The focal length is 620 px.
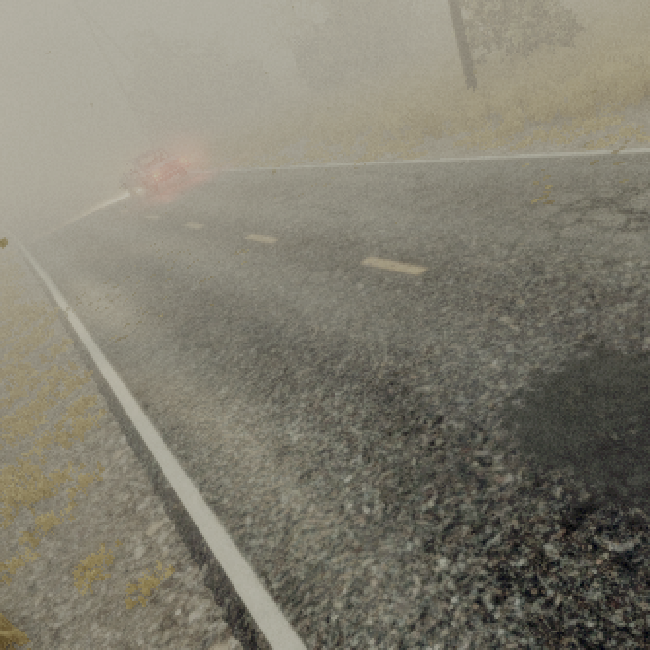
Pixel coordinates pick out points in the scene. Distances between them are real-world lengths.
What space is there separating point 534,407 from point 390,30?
30748 millimetres

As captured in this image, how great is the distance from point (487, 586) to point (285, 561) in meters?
1.69

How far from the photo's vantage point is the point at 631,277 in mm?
5371

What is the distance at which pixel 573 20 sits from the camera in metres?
16.4

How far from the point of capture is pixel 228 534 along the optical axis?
5276mm

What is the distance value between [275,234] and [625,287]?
27.2ft

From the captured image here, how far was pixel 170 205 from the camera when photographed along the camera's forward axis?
73.3 ft

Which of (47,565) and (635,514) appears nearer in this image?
(635,514)

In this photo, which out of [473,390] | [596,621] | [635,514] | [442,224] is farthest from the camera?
[442,224]

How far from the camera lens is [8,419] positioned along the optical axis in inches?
425

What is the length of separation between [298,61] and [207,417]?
102 ft

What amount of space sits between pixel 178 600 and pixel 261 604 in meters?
1.01

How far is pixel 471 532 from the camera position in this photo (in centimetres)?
387

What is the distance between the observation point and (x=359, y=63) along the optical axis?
33686mm

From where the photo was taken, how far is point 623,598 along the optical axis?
2954 mm

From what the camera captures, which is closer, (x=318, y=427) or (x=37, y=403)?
(x=318, y=427)

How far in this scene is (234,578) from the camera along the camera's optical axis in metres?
4.78

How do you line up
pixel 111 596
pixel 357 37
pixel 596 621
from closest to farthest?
pixel 596 621 → pixel 111 596 → pixel 357 37

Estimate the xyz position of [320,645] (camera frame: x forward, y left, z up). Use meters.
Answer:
(3.83, 0.01, -1.98)

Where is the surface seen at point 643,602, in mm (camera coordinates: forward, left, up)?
(2881, -1622, -1421)

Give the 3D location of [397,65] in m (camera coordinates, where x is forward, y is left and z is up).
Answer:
(29.95, -3.66, 12.26)

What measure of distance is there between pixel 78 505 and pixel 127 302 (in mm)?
6649

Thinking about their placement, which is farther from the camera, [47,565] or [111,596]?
[47,565]
